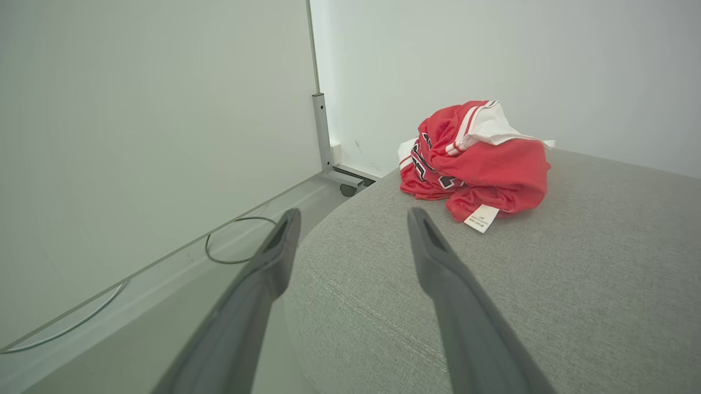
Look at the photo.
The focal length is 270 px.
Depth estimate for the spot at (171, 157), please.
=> Roughly 63 cm.
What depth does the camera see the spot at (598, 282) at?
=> Roughly 23 cm.
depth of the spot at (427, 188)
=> Roughly 36 cm.
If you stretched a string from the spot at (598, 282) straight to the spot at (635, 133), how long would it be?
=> Roughly 54 cm.
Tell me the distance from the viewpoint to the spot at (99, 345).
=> Roughly 59 cm.
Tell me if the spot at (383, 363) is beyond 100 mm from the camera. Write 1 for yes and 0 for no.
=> 1
